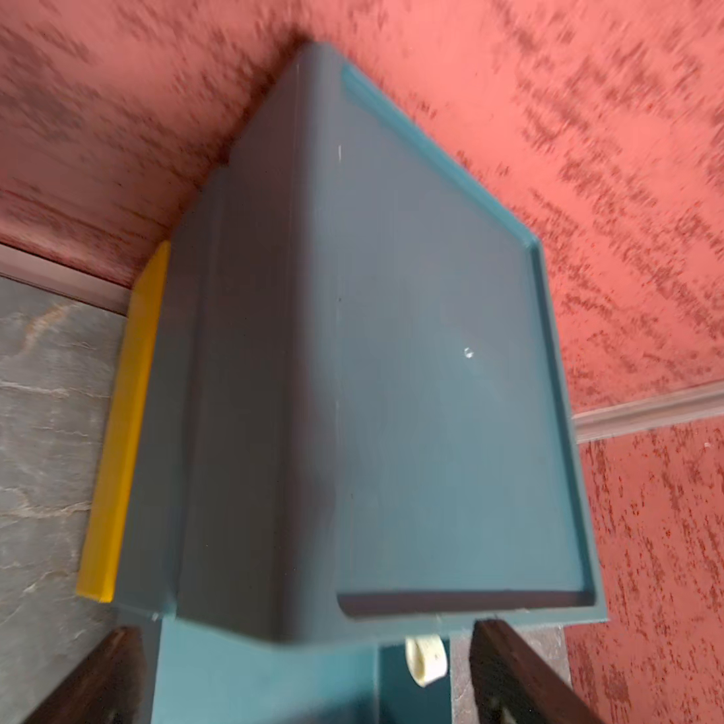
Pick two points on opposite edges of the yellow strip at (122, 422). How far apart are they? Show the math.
Actual span ≈ 19.9 cm
Edge pixels: (93, 600), (150, 260)
Span in pixels = √((150 − 93)² + (600 − 260)²) = 345 px
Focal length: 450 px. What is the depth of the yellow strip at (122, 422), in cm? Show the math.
Distance from the camera = focal length × actual span / span in pixels = 450 × 19.9 / 345 = 26.0 cm
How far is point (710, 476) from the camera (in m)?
0.582
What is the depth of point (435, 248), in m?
0.196
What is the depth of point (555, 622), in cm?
17.5
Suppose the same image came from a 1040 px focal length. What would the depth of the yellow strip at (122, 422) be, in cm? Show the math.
Distance from the camera = focal length × actual span / span in pixels = 1040 × 19.9 / 345 = 60.0 cm
